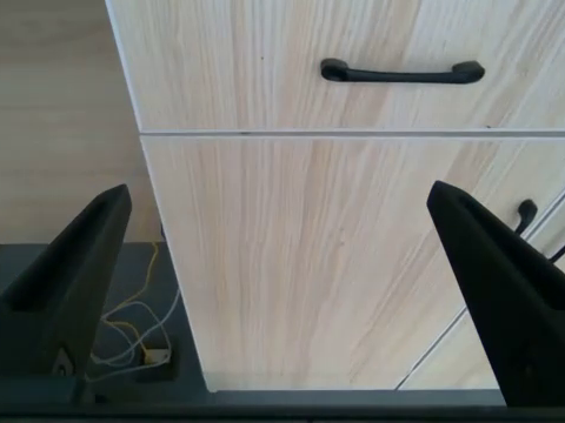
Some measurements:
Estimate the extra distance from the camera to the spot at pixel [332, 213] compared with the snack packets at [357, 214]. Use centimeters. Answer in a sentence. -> I don't see any snack packets in this image.
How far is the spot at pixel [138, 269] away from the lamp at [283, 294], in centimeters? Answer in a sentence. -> I don't see the lamp anywhere in the frame.
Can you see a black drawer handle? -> Yes
